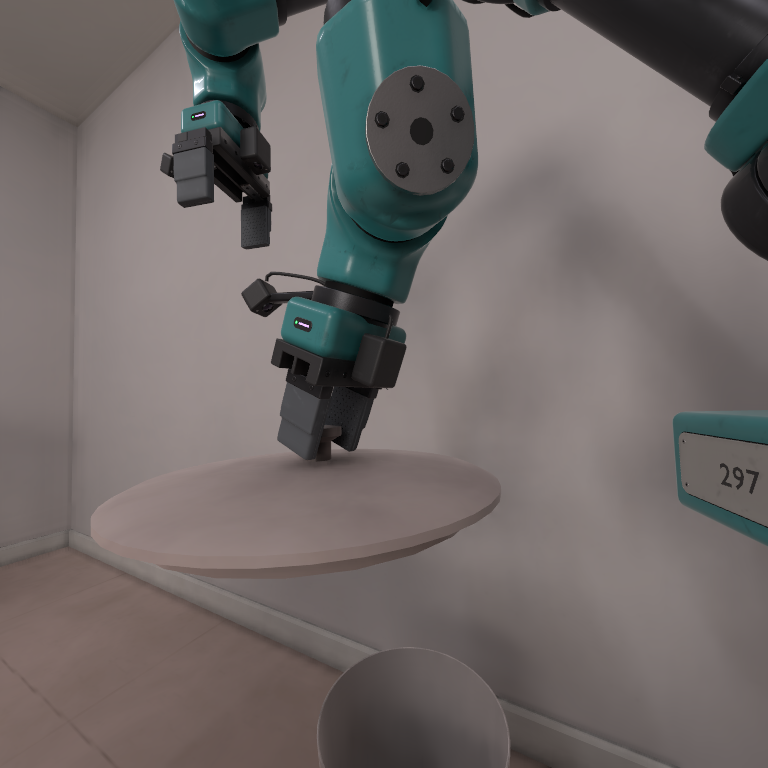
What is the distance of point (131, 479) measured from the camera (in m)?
1.746

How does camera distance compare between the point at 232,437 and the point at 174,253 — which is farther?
the point at 174,253

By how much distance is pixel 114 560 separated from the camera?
1.783 meters

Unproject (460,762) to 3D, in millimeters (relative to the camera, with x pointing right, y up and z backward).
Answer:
(135, -669, -594)

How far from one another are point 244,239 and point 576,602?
97.7cm

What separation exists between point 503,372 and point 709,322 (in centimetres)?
39.8

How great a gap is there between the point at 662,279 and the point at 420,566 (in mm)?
907

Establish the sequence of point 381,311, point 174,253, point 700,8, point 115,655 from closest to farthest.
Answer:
point 381,311, point 700,8, point 115,655, point 174,253

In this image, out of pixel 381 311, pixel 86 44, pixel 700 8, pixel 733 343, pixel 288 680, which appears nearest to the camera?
pixel 381 311

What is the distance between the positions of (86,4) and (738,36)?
2553 millimetres

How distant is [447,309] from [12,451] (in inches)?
99.72

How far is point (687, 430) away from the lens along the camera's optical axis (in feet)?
0.870

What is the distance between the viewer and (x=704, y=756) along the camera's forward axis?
2.126ft

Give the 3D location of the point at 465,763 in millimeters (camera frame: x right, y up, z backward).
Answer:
(142, -663, -587)

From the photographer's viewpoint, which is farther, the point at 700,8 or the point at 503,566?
the point at 503,566

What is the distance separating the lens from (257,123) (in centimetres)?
41.5

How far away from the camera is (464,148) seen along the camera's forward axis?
0.154m

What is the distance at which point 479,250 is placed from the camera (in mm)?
889

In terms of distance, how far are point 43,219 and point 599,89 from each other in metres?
2.894

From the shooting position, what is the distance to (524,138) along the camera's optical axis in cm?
84.1

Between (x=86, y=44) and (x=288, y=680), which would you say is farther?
(x=86, y=44)

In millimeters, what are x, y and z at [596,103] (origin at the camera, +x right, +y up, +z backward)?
(485, 640, -767)

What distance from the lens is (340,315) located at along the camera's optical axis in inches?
8.73
